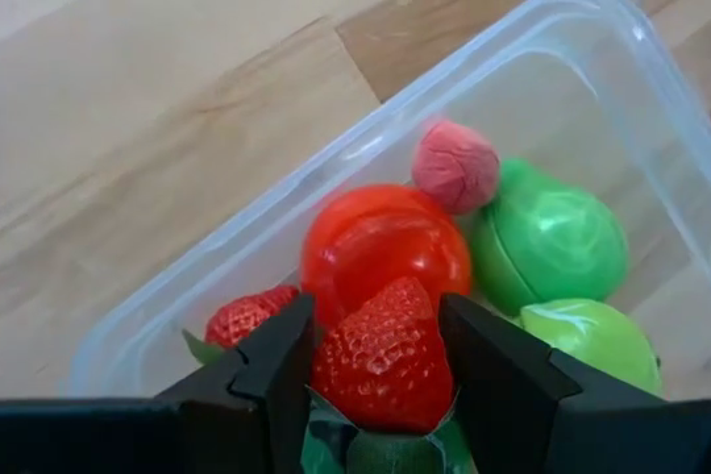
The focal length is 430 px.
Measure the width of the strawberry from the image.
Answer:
2.7 centimetres
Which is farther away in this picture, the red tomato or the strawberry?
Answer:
the red tomato
